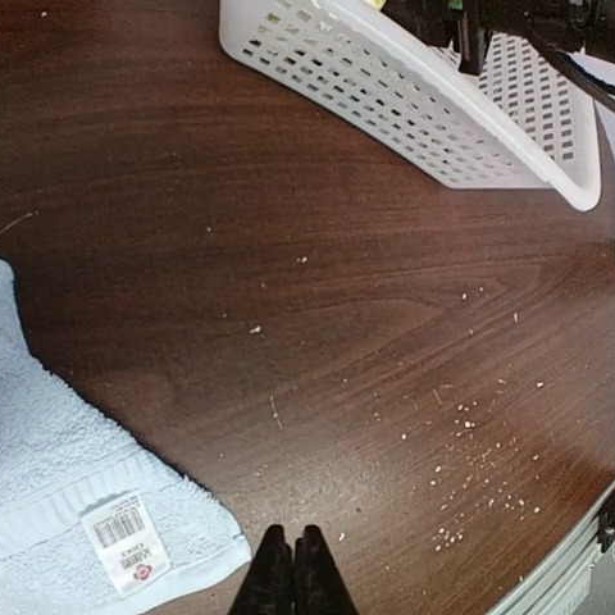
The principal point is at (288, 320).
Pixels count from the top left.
(1) What would the camera-frame (x right, y down, z forward) coordinates of the label be, in centimeters, if you shifted the origin to the gripper's fingertips?
Solution: (-7.6, 4.0, 7.3)
